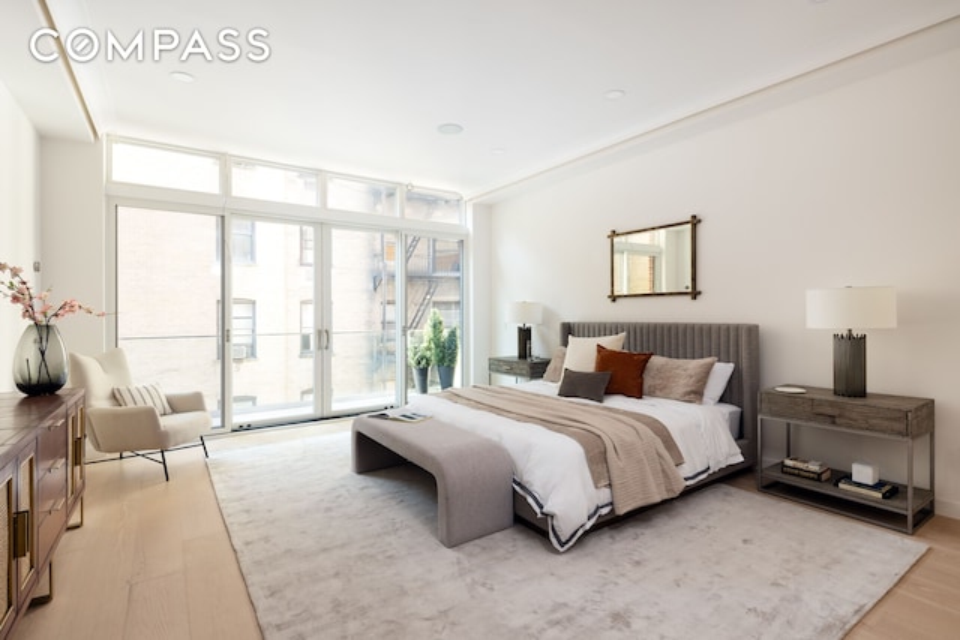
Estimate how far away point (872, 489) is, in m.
2.889
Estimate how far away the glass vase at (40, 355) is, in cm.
241.0
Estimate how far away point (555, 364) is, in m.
4.805
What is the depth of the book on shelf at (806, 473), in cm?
313.5
